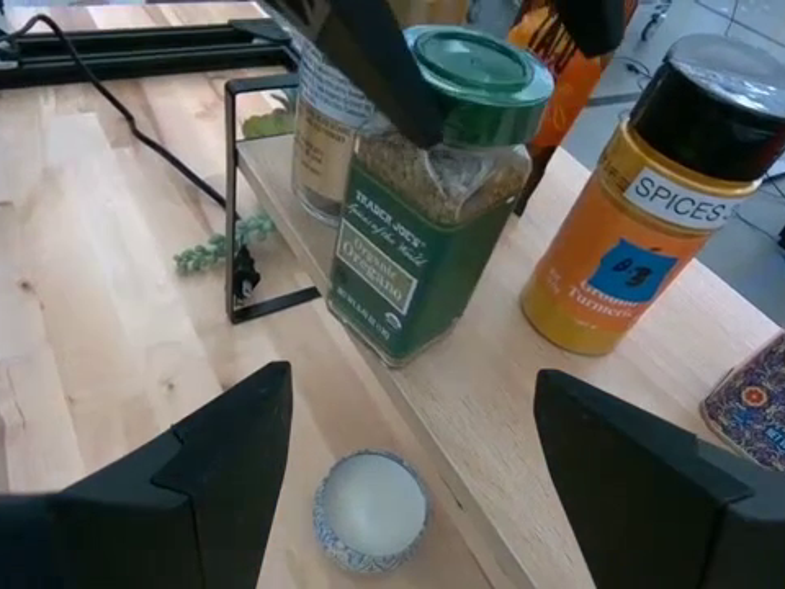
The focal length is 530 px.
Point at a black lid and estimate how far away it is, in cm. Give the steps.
Position in the image: (726, 105)
Edge pixels: (658, 68), (784, 147)
Size in the image = √((784 − 658)² + (147 − 68)²) = 149 px
Actual size ≈ 4.2 cm
Distance = focal length × actual size ÷ size in the image = 530 × 4.2 ÷ 149 = 14.9 cm
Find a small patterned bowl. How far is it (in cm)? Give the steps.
Position in the image: (370, 498)
Edge pixels: (319, 487), (420, 537)
Size in the image = √((420 − 319)² + (537 − 487)²) = 113 px
Actual size ≈ 5.9 cm
Distance = focal length × actual size ÷ size in the image = 530 × 5.9 ÷ 113 = 27.7 cm
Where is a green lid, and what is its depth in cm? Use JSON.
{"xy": [493, 82], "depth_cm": 13.1}
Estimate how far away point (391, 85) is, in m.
0.114
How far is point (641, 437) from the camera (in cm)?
7.4
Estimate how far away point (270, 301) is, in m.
0.396
